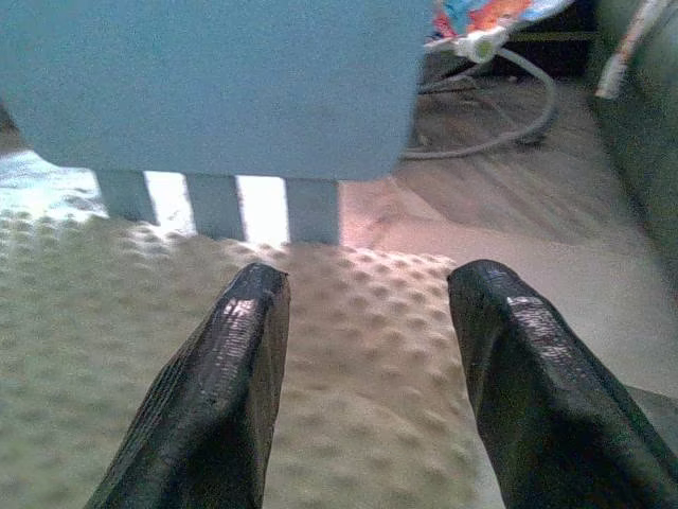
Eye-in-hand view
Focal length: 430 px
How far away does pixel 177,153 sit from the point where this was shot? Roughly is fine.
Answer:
Approximately 36 cm.
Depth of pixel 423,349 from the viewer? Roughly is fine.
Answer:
That's 27 cm.
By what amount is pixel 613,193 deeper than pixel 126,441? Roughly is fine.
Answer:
Estimated 98 cm.
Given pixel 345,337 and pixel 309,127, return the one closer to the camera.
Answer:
Pixel 345,337, it seems.
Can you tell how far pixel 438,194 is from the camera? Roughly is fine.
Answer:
It's 109 cm away.
